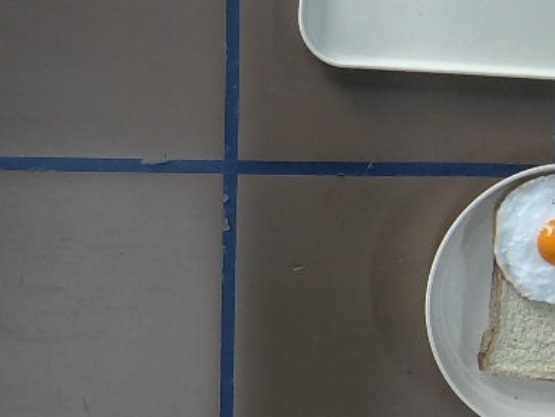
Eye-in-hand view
Can you tell how far pixel (325,229) is from the camera?
[a] 35.7 centimetres [b] 50.5 centimetres

b

What depth does the camera see pixel (347,157) at?
[a] 23.7 centimetres [b] 50.1 centimetres

b

Let me know whether pixel (489,238) is farther from the camera than 70 centimetres.
[a] Yes [b] No

b

how far is it pixel (50,272) to pixel (545,198)
[a] 35.7 centimetres [b] 67.2 centimetres

a

How far is pixel (154,279) from me, looking through this camera?
[a] 83.8 centimetres [b] 141.0 centimetres [c] 49.8 centimetres [d] 29.6 centimetres

c

How far does pixel (50,272) lie from the point of view of this shot?
[a] 27.4 centimetres [b] 49.1 centimetres [c] 15.3 centimetres

b

How far into the scene is pixel (27,179), counting from the camera?
[a] 90.5 centimetres [b] 48.3 centimetres

b

